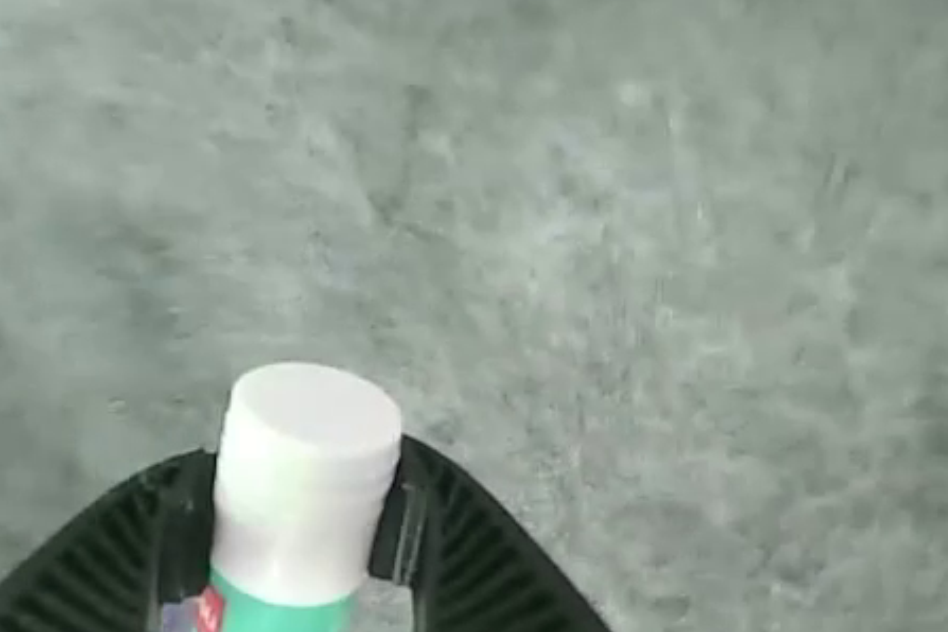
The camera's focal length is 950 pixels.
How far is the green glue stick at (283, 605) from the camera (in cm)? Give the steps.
Real size ≈ 2.0 cm
Endpoints: (205, 592), (349, 617)
Size in the image = √((349 - 205)² + (617 - 592)²) = 146 px
Depth = focal length × real size / size in the image = 950 × 2.0 / 146 = 13.0 cm
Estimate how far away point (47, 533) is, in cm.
23.1
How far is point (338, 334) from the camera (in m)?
0.21
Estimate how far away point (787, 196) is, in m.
0.19
